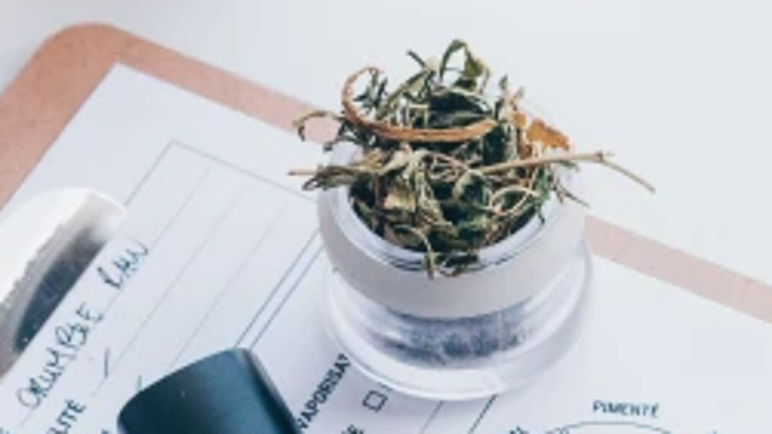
Please tell me how long the glass jar is. Tell me briefly.

Around 5.3 centimetres long.

Distance of the glass jar from the lens? Tell me briefly.

It's about 72.3 centimetres away.

